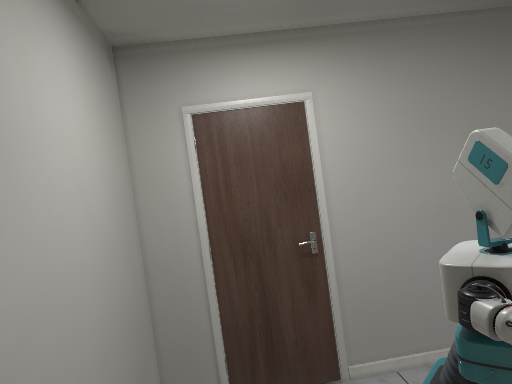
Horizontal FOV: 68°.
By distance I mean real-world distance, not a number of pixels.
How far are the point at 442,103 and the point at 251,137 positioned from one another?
4.601 ft

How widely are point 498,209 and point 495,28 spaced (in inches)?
94.45

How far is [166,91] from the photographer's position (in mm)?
2554

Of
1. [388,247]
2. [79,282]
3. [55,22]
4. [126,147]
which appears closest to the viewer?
[79,282]

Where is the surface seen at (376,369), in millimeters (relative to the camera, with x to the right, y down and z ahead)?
(856, 1261, 2693)

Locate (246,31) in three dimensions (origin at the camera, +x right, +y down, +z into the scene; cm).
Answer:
(-6.4, -108.8, 256.8)

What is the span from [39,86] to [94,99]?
638 mm

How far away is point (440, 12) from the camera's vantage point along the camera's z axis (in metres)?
2.700

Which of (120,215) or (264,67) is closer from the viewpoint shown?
(120,215)

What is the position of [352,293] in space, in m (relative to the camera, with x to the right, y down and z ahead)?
(0.684, 0.719, 2.686)

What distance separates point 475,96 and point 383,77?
701 mm

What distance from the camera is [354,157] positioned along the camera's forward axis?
2675 millimetres

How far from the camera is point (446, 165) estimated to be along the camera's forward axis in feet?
8.975

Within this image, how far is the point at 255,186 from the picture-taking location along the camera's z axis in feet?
8.587

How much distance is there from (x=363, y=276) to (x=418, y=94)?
1.357m

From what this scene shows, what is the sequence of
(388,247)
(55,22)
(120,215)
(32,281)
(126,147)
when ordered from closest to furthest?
1. (32,281)
2. (55,22)
3. (120,215)
4. (126,147)
5. (388,247)

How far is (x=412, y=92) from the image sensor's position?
2706mm

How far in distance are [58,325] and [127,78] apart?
176.3 centimetres

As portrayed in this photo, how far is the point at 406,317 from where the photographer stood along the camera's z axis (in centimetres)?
272.3

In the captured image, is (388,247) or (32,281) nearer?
(32,281)

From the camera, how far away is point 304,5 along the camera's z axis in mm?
2296

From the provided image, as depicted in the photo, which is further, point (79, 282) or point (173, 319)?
point (173, 319)

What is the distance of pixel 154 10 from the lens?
2.105 metres
